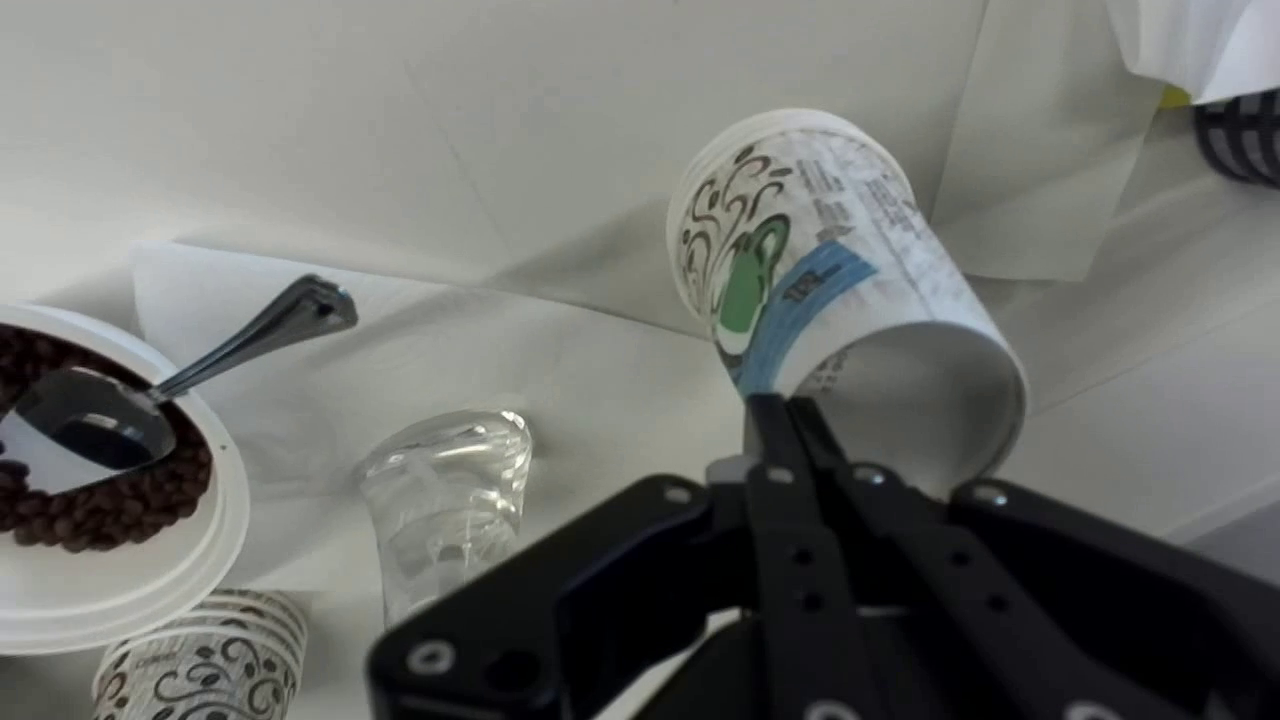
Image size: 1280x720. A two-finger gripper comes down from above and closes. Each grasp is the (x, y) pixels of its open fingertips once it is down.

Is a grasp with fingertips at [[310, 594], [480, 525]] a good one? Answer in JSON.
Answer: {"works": false, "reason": "finger_hits_object"}

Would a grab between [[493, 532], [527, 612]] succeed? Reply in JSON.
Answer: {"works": false, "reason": "finger_hits_object"}

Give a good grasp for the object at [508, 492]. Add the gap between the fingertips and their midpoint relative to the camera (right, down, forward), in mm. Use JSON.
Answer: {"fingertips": [[361, 572], [533, 510]], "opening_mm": 79, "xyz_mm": [-87, 79, 324]}

